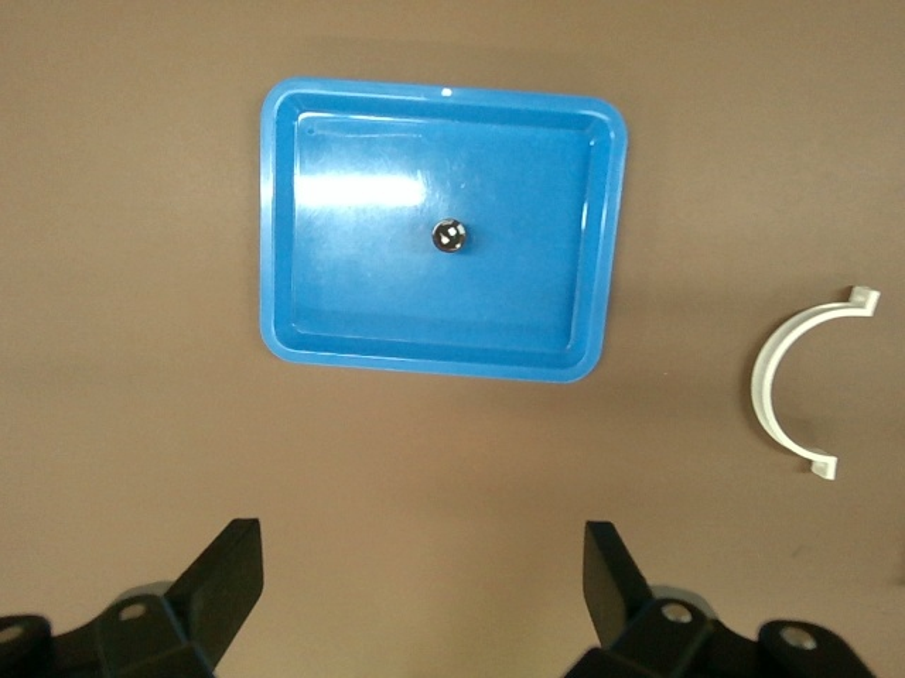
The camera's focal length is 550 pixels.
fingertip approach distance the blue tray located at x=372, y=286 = 39.4 centimeters
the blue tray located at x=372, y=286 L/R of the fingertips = left
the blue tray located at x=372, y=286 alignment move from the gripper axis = 7.5 centimeters to the left / 8.7 centimeters up
